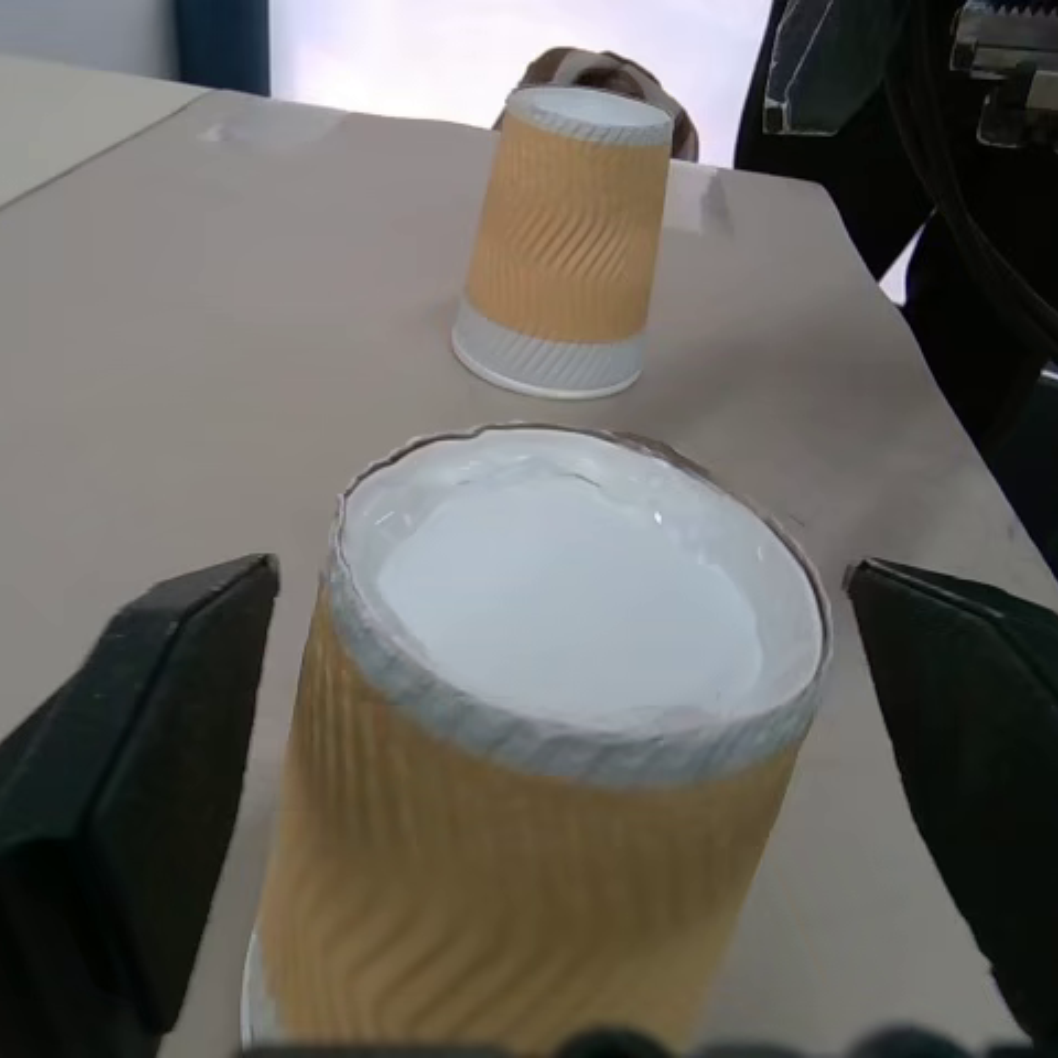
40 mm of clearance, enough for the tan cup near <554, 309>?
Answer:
No.
